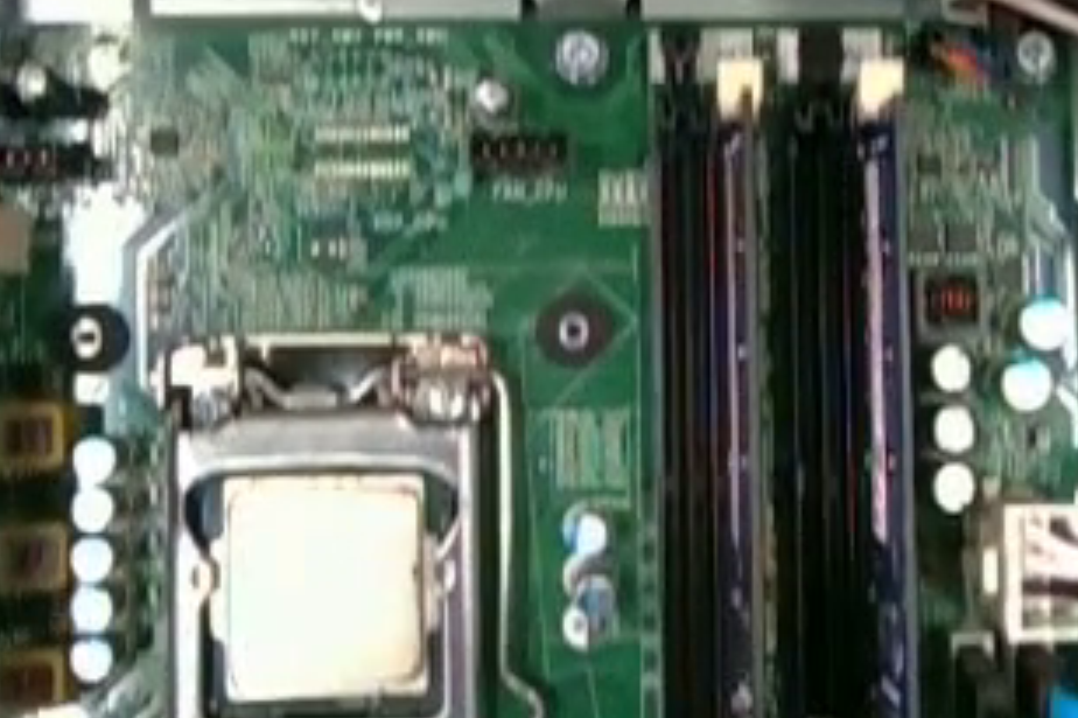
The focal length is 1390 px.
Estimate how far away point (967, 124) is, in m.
0.22
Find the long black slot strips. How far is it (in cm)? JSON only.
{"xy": [687, 425], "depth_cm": 21.3}
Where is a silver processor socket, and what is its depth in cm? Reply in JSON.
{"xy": [320, 583], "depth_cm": 20.7}
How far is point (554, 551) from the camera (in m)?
0.21
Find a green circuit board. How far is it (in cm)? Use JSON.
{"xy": [383, 148], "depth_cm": 21.8}
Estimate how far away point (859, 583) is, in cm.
20.5
